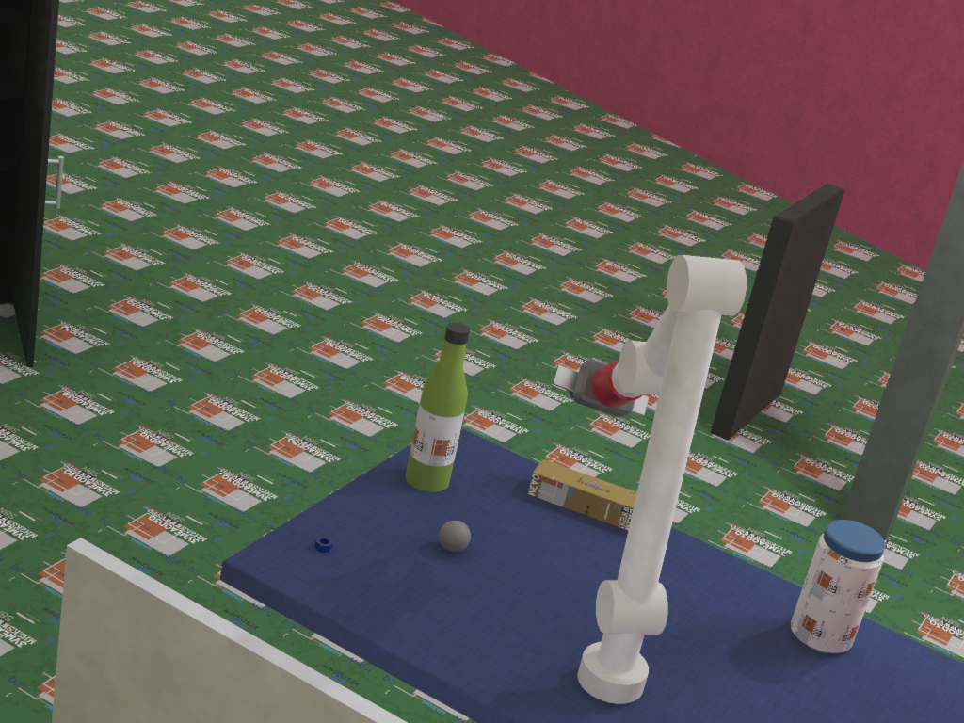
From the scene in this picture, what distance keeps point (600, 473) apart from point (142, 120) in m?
2.204

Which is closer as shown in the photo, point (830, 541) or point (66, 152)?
point (830, 541)

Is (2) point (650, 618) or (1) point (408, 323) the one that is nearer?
(2) point (650, 618)

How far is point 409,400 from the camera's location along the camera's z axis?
11.931 ft

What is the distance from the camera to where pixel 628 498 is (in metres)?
2.103

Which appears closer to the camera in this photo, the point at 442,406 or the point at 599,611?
the point at 599,611

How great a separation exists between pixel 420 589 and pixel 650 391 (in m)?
0.389

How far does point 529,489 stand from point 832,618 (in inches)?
17.62

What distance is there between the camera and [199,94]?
5270mm

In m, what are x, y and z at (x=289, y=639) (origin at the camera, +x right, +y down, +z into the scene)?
(-0.339, 0.490, 2.767)

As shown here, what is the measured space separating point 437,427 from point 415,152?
321.4cm

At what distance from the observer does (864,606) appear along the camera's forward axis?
1.909 meters

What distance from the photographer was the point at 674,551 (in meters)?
2.075

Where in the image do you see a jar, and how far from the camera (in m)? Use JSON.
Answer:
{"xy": [838, 586], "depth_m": 1.883}

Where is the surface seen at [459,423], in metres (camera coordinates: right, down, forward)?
(-0.029, 0.081, 2.061)

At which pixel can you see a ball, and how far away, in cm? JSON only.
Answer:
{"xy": [455, 536], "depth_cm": 194.9}

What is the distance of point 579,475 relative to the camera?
6.994 feet

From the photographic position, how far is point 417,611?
1.848 m

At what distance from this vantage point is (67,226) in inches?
162.70
